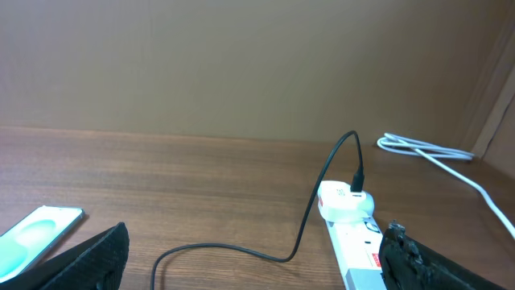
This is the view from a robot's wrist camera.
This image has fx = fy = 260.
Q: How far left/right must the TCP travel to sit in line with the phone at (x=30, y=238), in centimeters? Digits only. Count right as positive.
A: -27.3
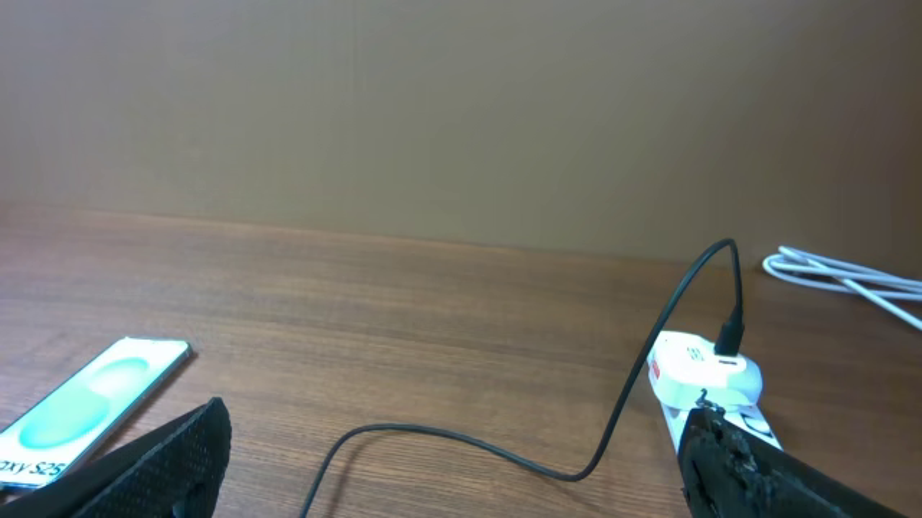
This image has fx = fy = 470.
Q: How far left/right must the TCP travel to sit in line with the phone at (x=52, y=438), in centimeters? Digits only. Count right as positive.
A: -26.9
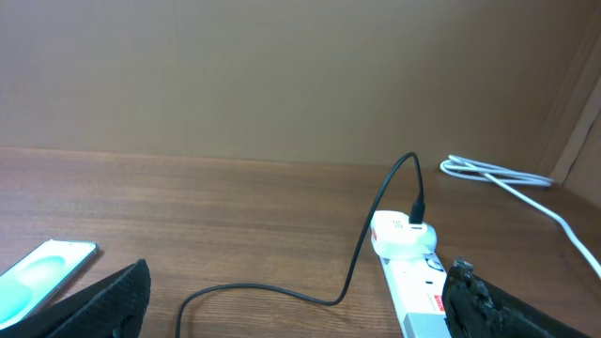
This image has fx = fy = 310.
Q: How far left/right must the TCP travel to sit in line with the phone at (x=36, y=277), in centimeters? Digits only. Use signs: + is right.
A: -27.3
